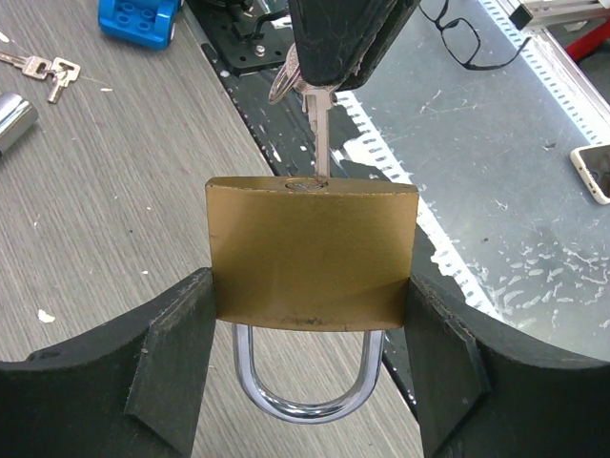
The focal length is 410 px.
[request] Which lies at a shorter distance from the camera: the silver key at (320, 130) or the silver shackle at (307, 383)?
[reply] silver key
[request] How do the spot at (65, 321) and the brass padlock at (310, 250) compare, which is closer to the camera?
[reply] brass padlock at (310, 250)
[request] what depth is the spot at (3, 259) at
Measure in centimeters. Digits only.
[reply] 26.0
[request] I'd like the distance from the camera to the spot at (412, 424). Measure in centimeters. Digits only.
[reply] 30.5
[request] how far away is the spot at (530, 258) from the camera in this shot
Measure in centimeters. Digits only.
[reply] 42.0
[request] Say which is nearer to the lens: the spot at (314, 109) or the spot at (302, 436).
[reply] spot at (314, 109)
